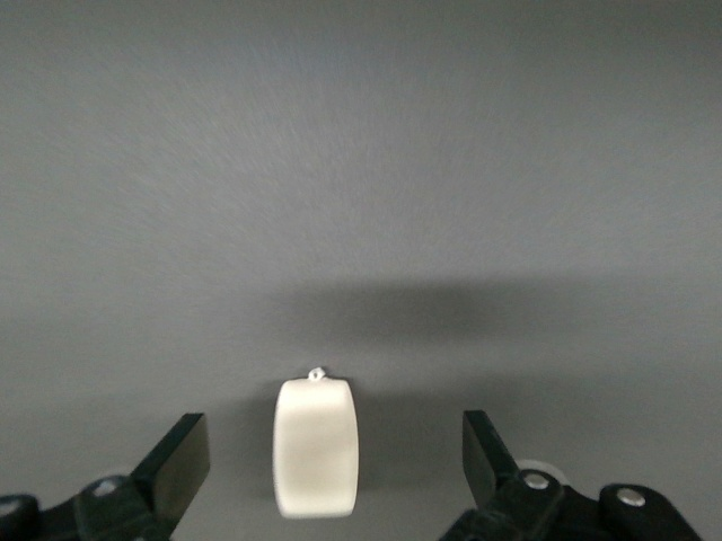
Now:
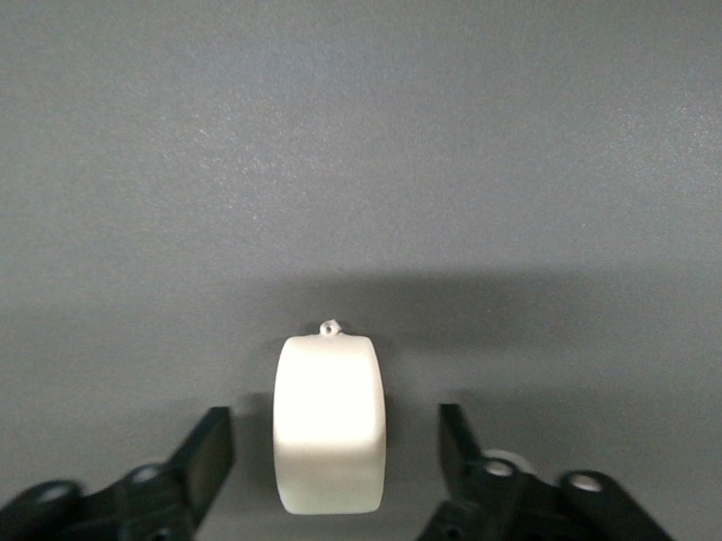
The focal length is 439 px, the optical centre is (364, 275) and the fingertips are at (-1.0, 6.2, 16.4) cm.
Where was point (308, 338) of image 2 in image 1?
[299, 382]
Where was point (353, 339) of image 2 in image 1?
[334, 383]
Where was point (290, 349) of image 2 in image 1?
[285, 391]
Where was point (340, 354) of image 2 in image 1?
[324, 394]
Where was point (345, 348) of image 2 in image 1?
[328, 390]
